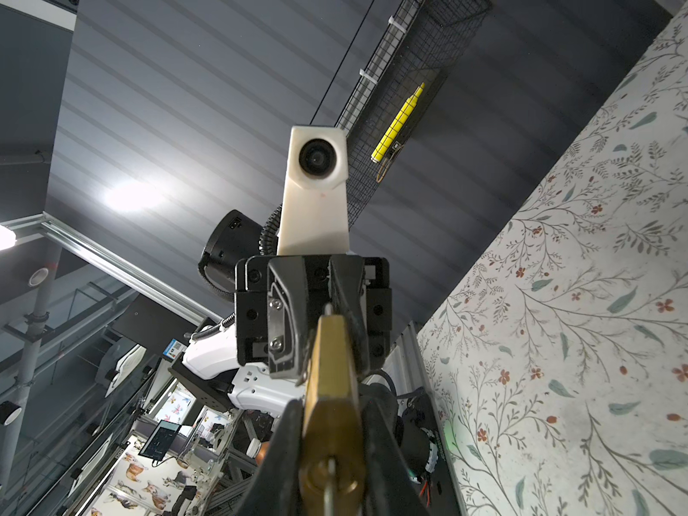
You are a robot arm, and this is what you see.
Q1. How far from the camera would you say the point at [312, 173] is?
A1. 17.5 cm from the camera.

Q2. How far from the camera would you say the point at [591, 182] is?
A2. 44.1 cm from the camera.

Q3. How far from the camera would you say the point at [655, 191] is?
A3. 35.1 cm from the camera.

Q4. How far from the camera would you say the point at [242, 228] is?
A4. 25.1 cm from the camera.

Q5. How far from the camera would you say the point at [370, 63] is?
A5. 53.1 cm from the camera.

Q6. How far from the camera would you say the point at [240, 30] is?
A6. 53.7 cm from the camera.

